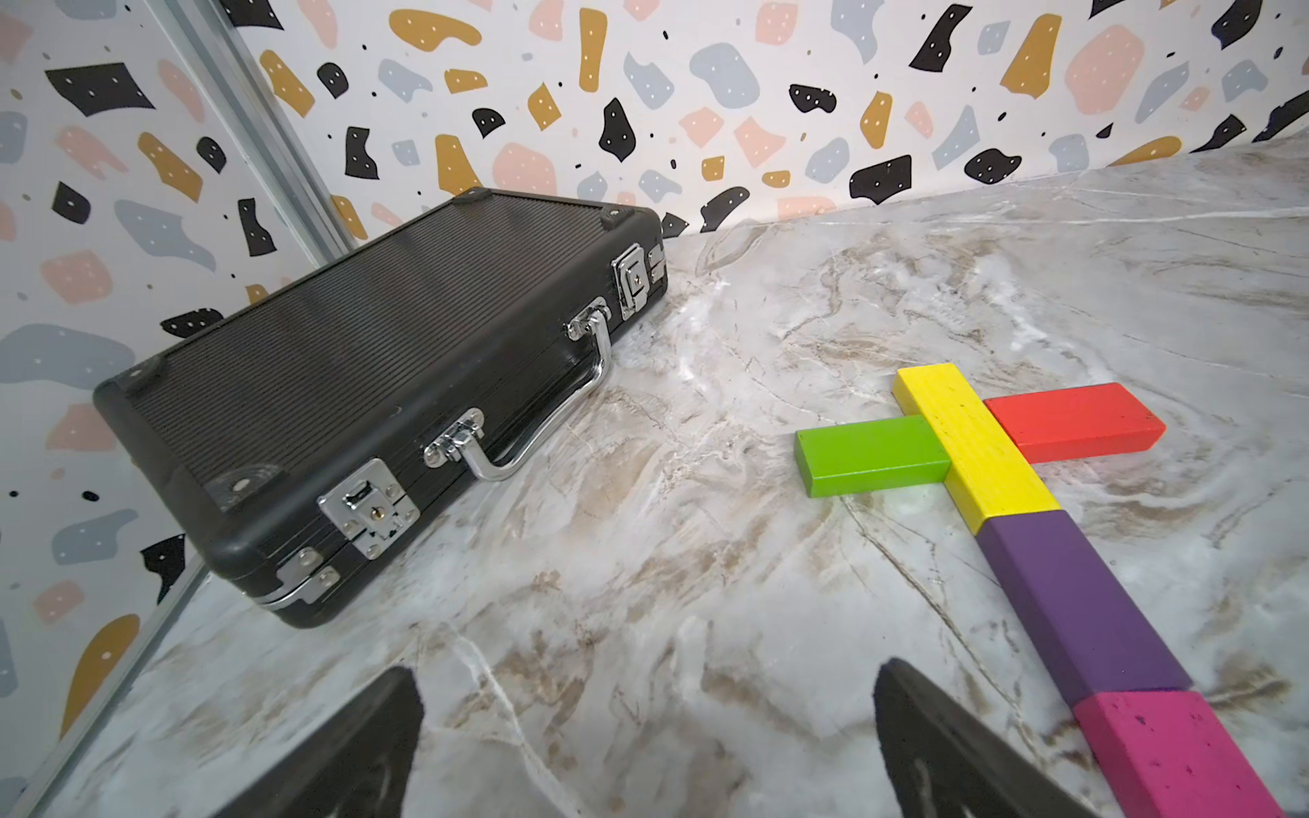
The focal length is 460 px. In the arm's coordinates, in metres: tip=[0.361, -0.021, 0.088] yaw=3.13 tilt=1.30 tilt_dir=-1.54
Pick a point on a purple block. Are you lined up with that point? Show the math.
Purple block: at (1097, 643)
Going straight down, the gripper lands at: (680, 781)
Gap right in the image ≈ 0.136 m
Gap up in the image ≈ 0.027 m
Image right, in the arm's axes = (cos(yaw), sin(yaw)) = (cos(3.13), sin(3.13)) = (-1.000, 0.012)
Image up, in the arm's axes = (-sin(yaw), cos(yaw)) = (-0.012, -1.000)
Move = gap right × image right + gap up × image up = 0.136 × (-1.000, 0.012) + 0.027 × (-0.012, -1.000) = (-0.136, -0.025) m
Goal = tip + move = (0.361, -0.021) + (-0.136, -0.025) = (0.225, -0.046) m
Length of the move = √((-0.136)² + (-0.025)²) = 0.138 m
Lined up (within 0.02 m)? 0.138 ≥ 0.02, so no
